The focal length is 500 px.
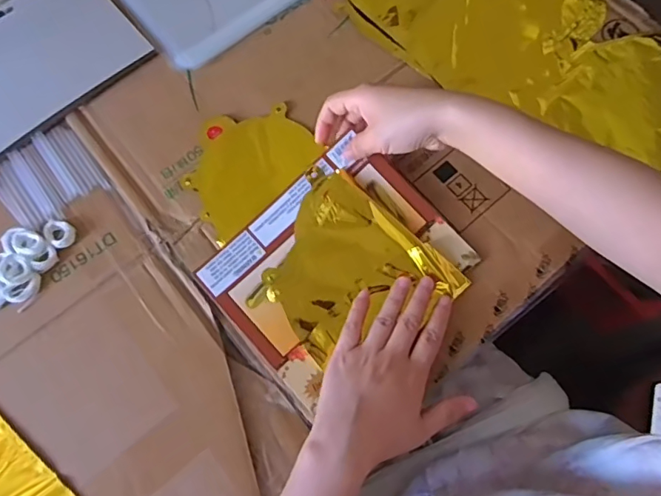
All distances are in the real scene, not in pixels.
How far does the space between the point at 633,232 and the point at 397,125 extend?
0.612ft

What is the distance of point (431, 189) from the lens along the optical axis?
461 millimetres

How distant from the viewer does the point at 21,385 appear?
0.43 metres

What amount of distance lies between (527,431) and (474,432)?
2.36 inches

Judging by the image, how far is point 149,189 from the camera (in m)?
0.48

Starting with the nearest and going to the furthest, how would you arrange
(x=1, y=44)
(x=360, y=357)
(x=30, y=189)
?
1. (x=360, y=357)
2. (x=30, y=189)
3. (x=1, y=44)

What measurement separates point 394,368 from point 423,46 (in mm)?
323

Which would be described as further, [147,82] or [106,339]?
[147,82]

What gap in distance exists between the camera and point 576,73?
19.06 inches

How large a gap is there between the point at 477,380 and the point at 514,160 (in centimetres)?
31.4

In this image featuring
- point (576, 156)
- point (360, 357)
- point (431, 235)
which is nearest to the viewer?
point (576, 156)

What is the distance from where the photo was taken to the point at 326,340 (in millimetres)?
423

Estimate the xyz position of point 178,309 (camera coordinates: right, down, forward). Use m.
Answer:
(-0.131, 0.053, 0.444)

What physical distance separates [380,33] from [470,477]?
0.46m

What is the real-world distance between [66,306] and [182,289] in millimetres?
102

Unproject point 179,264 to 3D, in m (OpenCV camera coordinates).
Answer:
(-0.134, 0.015, 0.457)

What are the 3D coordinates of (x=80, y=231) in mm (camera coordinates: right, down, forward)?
(-229, -15, 477)

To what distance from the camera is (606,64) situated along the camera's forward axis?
0.48m

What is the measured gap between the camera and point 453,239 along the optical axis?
43.9cm

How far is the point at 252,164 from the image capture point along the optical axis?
47.9 centimetres

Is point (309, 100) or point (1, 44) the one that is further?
point (1, 44)

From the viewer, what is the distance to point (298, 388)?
1.368 ft

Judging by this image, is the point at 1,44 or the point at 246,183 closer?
the point at 246,183
